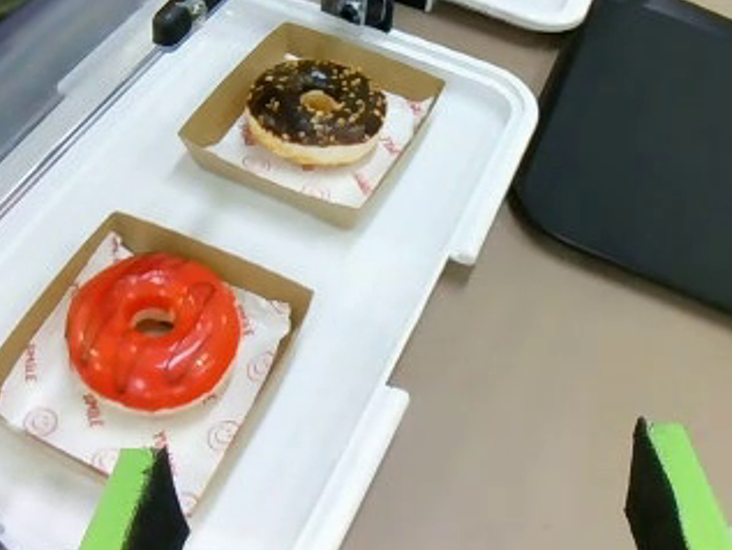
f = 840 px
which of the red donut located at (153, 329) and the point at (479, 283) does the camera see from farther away It would be the point at (479, 283).
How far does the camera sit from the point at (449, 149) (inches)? It's roughly 22.4in from the lens.
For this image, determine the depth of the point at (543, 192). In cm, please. That's 56.2cm.
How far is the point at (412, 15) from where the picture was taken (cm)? Estimated at 66.5cm.
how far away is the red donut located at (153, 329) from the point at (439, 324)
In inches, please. It's about 6.5in.
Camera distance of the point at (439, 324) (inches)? Roughly 19.2in from the viewpoint.
